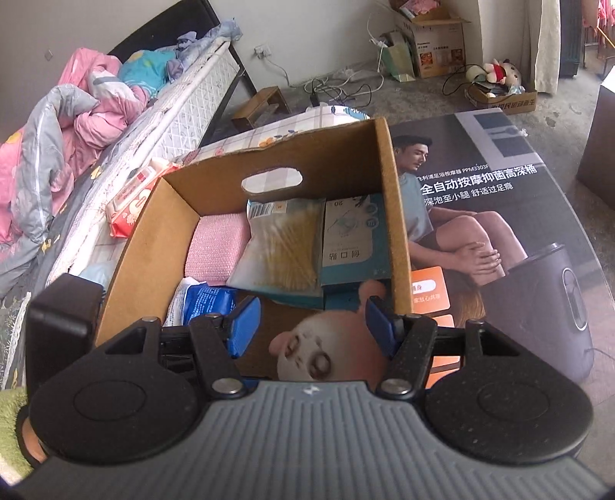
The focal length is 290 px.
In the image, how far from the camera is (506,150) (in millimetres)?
385

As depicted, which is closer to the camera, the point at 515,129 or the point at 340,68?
the point at 515,129

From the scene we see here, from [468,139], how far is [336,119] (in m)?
0.24

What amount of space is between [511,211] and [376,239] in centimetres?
21.7

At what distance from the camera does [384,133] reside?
0.767ft

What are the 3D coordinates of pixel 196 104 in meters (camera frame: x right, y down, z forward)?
(-0.510, -0.581, 1.099)

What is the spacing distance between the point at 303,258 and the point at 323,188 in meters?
0.08

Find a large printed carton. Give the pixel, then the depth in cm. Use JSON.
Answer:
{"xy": [500, 185], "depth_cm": 35.5}

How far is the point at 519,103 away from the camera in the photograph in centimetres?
91.9

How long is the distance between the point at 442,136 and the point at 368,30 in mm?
1469

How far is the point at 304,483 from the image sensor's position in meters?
0.03

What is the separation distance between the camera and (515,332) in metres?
0.24

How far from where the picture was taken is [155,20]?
4.057 ft

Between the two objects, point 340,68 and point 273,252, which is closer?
point 273,252

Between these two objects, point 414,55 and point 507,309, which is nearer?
point 507,309

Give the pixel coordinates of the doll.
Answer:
(331, 354)

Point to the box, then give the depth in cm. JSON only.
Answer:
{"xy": [392, 200], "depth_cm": 18.9}

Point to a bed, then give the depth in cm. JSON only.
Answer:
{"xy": [185, 96], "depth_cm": 97.8}

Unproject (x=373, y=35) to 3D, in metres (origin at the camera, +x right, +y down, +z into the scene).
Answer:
(0.371, -1.228, 1.423)

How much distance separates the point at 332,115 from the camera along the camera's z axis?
49.6 cm

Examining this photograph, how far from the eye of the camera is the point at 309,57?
1.61 meters
